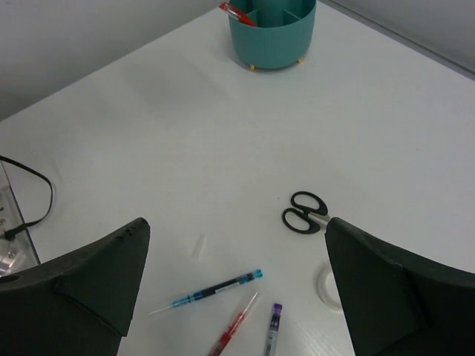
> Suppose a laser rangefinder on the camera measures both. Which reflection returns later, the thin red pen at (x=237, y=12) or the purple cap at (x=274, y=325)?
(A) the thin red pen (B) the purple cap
A
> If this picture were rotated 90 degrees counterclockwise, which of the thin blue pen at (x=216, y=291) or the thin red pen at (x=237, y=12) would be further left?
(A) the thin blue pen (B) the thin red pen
B
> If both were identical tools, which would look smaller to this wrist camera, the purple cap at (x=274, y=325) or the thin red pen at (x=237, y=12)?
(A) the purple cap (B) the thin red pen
B
